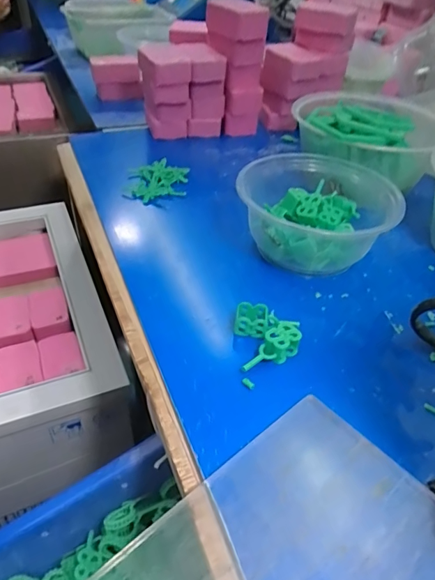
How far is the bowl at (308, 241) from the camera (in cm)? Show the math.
Edge pixels: (241, 200), (405, 200)
Actual span ~ 14.8 cm
Span in the image = 405 - 241 = 164 px
Focal length ~ 430 px
Depth = focal length * actual span / span in the image = 430 * 14.8 / 164 = 38.8 cm
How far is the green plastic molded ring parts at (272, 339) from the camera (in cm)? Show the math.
Edge pixels: (246, 301), (246, 372)
Actual span ~ 4.9 cm
Span in the image = 372 - 301 = 71 px
Depth = focal length * actual span / span in the image = 430 * 4.9 / 71 = 29.7 cm
